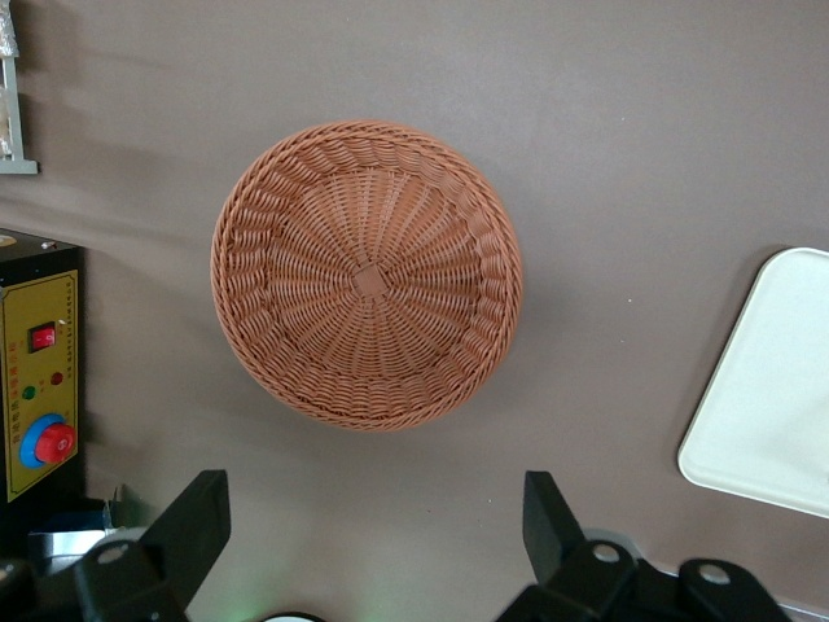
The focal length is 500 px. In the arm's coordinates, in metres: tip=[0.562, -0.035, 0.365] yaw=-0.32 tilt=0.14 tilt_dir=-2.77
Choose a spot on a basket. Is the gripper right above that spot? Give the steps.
Basket: pixel (367, 259)
Going straight down, the gripper lands at: (440, 282)
Error right in the image ≈ -0.073 m
Error up in the image ≈ 0.023 m
Image right, in the arm's axes = (cos(yaw), sin(yaw)) = (cos(-0.32), sin(-0.32)) = (0.949, -0.315)
Image up, in the arm's axes = (-sin(yaw), cos(yaw)) = (0.315, 0.949)
Move = error right × image right + error up × image up = -0.073 × (0.949, -0.315) + 0.023 × (0.315, 0.949) = (-0.062, 0.045) m
New position = tip + move = (0.562, -0.035) + (-0.062, 0.045) = (0.500, 0.010) m
Distance to move = √((-0.062)² + 0.045²) = 0.077 m
Lined up (within 0.02 m)? 0.077 ≥ 0.02, so no
